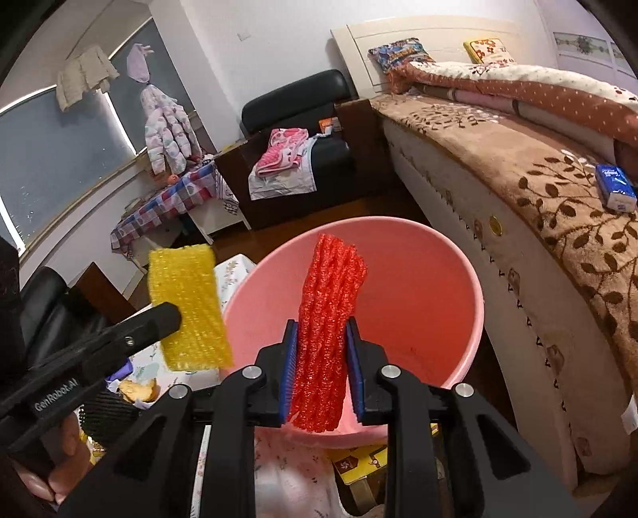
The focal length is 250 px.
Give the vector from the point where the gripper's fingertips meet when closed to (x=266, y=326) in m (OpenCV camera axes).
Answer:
(-0.058, 0.031, 0.125)

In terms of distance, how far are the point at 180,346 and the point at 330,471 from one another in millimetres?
242

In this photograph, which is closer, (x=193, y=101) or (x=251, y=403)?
(x=251, y=403)

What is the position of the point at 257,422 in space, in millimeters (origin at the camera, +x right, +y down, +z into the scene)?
(-19, 50, 63)

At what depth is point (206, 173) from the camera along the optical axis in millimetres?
1294

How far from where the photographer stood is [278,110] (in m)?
1.455

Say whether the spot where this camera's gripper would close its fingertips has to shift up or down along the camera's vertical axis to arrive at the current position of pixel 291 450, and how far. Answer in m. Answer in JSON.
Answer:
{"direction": "down", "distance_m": 0.141}

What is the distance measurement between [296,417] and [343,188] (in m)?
1.294

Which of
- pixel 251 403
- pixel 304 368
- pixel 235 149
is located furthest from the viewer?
pixel 235 149

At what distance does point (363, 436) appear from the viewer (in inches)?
4.18

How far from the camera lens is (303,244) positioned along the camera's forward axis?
275mm

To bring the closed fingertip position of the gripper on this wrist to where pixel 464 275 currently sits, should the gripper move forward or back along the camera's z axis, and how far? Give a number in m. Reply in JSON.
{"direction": "forward", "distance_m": 0.036}

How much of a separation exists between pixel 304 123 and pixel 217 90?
80.7 cm

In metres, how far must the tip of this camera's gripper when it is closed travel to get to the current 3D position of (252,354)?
0.124

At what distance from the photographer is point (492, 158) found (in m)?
0.314

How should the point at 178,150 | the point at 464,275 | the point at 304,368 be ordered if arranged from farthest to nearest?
1. the point at 178,150
2. the point at 464,275
3. the point at 304,368

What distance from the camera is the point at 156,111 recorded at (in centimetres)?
123.0

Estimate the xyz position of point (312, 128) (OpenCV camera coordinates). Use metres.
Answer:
(-0.048, -0.860, 1.410)

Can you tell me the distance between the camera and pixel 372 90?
1387 millimetres

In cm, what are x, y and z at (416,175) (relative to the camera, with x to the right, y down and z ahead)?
(35.9, -33.0, 83.2)

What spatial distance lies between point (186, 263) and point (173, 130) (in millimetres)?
1856

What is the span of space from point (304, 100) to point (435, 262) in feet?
5.405

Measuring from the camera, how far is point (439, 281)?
0.693 feet

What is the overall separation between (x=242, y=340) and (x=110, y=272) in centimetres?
215.9

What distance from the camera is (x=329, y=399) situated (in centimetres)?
9.7

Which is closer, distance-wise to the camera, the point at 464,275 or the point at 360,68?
the point at 464,275

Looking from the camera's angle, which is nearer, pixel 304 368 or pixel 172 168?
pixel 304 368
